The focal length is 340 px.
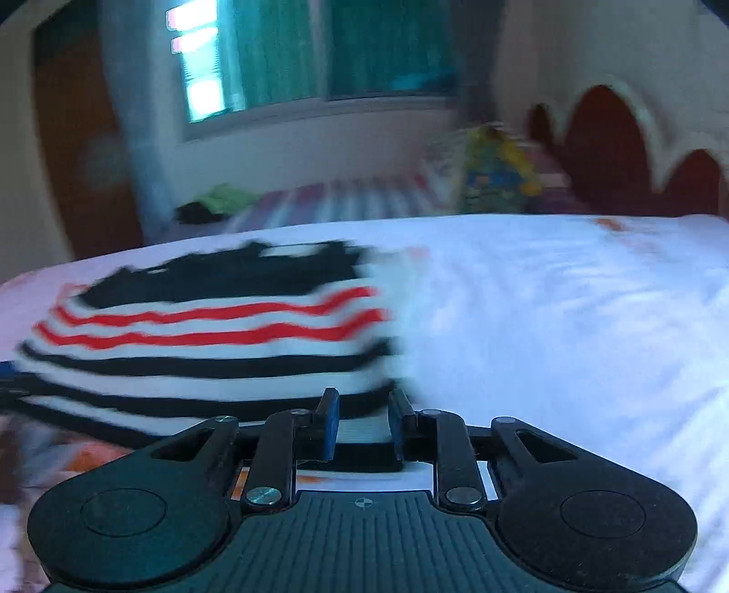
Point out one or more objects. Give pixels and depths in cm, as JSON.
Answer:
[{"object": "garment", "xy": [205, 356], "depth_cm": 22.7}]

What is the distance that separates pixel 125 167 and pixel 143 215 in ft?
1.102

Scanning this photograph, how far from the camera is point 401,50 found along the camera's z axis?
53.60 inches

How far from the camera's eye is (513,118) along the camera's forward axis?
146.1cm

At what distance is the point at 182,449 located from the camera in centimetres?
7.0

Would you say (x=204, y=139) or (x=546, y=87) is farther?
(x=204, y=139)

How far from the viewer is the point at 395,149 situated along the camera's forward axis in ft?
5.253

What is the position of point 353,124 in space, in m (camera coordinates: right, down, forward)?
(-0.074, -0.972, 1.531)

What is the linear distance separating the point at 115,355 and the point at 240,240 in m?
0.229

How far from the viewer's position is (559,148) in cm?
121.3

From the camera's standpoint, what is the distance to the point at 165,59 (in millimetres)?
1175

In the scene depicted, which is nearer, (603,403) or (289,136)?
(603,403)

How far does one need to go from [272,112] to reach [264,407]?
5.771 feet

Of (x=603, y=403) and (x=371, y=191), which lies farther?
(x=371, y=191)

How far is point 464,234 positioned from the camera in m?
0.377

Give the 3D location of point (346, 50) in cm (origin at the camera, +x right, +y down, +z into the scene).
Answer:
(-11.5, -136.3, 135.3)

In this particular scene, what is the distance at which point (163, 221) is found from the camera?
5.098 ft

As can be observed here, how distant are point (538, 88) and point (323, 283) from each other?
181.3 cm
